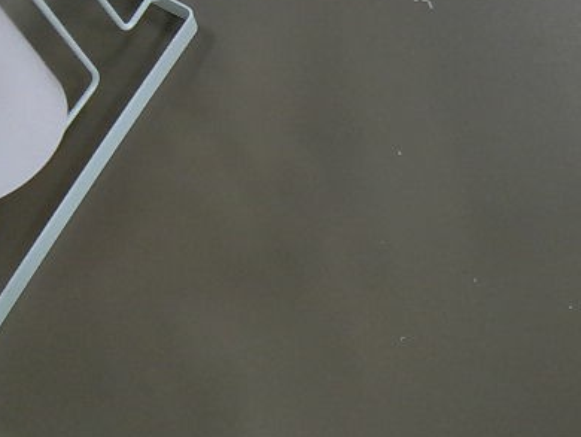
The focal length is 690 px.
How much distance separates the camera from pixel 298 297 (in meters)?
0.336

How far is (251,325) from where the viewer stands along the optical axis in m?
0.333

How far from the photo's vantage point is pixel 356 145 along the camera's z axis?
0.357 meters

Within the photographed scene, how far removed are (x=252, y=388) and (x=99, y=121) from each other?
0.519 ft

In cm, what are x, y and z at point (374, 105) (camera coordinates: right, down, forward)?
(4.4, -6.0, 36.4)

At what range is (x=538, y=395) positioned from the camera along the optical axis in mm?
316

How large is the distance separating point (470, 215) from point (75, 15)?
0.237 metres

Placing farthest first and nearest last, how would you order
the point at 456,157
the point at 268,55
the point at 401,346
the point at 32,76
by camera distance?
the point at 268,55 > the point at 456,157 > the point at 401,346 > the point at 32,76

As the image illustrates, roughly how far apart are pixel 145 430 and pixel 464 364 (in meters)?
0.150

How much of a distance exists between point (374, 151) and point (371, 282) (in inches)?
2.72

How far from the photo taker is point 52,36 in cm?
38.3

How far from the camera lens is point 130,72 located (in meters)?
0.375

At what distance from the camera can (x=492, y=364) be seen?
1.054ft

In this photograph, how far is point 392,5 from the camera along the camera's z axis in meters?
0.381

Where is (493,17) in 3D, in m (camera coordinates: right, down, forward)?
(0.112, -0.111, 0.375)

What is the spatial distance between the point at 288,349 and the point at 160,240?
0.083m

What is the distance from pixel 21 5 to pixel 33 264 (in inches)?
5.86

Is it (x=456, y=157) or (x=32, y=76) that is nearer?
(x=32, y=76)

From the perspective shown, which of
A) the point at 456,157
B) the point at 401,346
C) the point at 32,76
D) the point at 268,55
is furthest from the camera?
the point at 268,55

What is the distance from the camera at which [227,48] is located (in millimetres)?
378

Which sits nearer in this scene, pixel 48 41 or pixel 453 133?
pixel 453 133

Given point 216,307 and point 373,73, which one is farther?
point 373,73

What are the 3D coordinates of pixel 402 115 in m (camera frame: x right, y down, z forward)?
(0.059, -0.054, 0.361)
